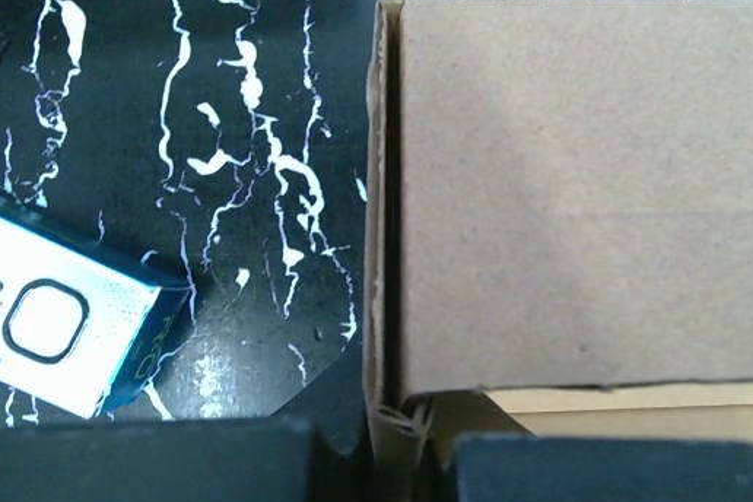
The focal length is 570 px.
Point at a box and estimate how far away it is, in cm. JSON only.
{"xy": [50, 313], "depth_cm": 18.1}
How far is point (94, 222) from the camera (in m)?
0.22
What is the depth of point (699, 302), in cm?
7.2
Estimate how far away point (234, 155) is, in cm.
23.0
